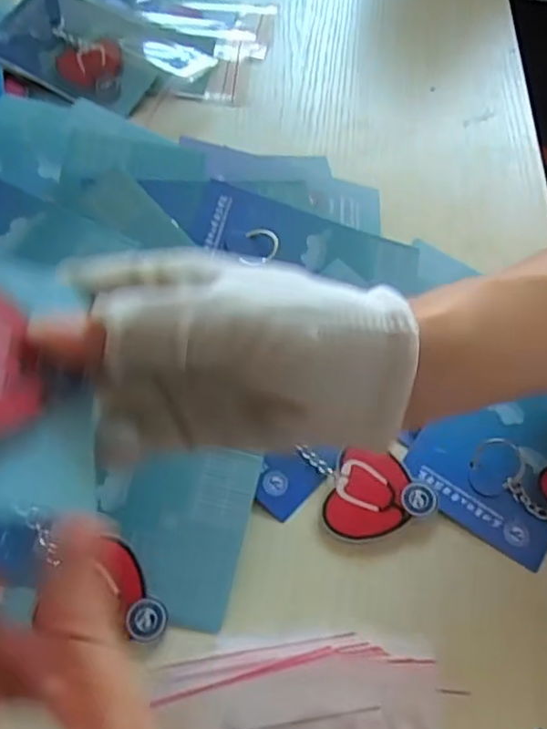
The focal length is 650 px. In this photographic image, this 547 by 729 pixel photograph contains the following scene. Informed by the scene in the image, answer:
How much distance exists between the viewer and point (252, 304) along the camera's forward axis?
7.92 inches

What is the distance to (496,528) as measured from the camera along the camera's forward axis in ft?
1.009

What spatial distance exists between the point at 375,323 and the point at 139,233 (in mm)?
181

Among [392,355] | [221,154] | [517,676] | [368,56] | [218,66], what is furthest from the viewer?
[368,56]

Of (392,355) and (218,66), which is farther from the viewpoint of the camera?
(218,66)

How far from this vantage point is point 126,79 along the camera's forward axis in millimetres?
509

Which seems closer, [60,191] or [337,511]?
[337,511]

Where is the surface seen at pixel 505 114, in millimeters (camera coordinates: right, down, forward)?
(178, -192, 503)

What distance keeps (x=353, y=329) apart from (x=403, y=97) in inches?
15.38

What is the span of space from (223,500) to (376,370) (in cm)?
11.6

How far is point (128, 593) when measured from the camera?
279mm

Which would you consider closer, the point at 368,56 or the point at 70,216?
the point at 70,216

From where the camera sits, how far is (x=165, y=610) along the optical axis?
0.278 meters

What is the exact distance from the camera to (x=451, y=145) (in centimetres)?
49.0

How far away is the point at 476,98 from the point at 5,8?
15.84 inches

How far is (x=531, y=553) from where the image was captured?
301 millimetres

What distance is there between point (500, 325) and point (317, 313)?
3.39 inches

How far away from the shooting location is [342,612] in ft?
0.928

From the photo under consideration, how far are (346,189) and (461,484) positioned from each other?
21.4cm

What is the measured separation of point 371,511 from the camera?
30.8cm

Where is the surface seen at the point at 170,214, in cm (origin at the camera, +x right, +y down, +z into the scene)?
(-5.8, -8.4, 36.5)

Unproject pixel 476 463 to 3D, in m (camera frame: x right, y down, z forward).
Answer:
(0.103, 0.050, 0.325)

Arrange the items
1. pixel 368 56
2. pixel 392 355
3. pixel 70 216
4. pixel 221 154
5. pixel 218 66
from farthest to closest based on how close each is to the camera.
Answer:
pixel 368 56, pixel 218 66, pixel 221 154, pixel 70 216, pixel 392 355
